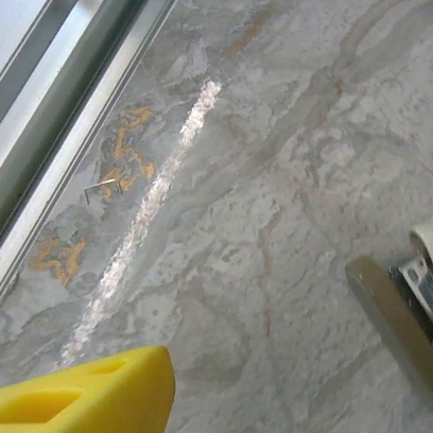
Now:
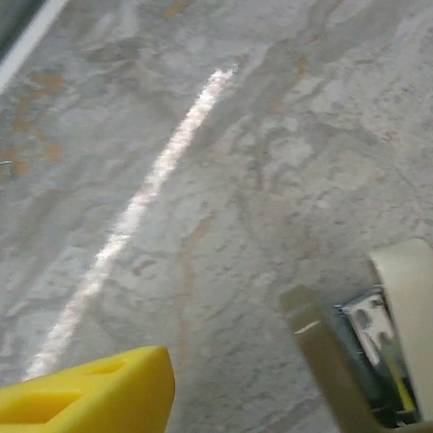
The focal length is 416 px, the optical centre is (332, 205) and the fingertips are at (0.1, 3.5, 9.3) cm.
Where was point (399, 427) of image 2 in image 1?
out of view
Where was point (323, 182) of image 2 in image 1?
[365, 177]
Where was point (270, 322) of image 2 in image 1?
[334, 289]
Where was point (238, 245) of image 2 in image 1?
[304, 231]
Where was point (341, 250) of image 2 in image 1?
[384, 230]
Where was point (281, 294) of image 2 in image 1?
[347, 265]
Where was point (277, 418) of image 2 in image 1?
[347, 364]
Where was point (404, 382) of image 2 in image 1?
out of view
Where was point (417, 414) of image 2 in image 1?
out of view
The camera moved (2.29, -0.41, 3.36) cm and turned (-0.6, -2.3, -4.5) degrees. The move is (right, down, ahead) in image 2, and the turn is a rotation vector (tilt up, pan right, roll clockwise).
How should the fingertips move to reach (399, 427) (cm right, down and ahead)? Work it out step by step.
In image 1: out of view, so can't triangulate
Estimated depth ≈ 10.0 cm
Right of the camera = (x - centre x) × depth / focal length = (399 - 332) × 10.0 / 416 = 1.6 cm
Down from the camera = (y - centre y) × depth / focal length = (427 - 205) × 10.0 / 416 = 5.3 cm
Offset = (right, down, depth) - fingertips = (1.6, 5.3, 10.0) - (0.1, 3.5, 9.3) = (1.5, 1.8, 0.7) cm
If I closed now, would that point be between the fingertips? no
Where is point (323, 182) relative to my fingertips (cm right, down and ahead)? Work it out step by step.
In image 1: (365, 177)
Lens distortion: small
With the camera's turn undone = (365, 177) rotated by (0.6, 2.3, 4.5) degrees = (384, 176)
Parallax in x = 384 - 323 = 61 px
Pixels from centre = 384 - 332 = 52 px
Depth = (focal length × move right - pixels from centre × move ahead) / parallax = (416 × 2.29 - 52 × 3.36) / 61 = (952.64 - 174.72) / 61 = 777.92 / 61 = 12.8 cm
Right of the camera = (x - centre x) × depth / focal length = (323 - 332) × 12.8 / 416 = -0.3 cm
Down from the camera = (y - centre y) × depth / focal length = (182 - 205) × 12.8 / 416 = -0.7 cm
Offset = (right, down, depth) - fingertips = (-0.3, -0.7, 12.8) - (0.1, 3.5, 9.3) = (-0.4, -4.2, 3.5) cm
If I closed now, would that point be between the fingertips? no
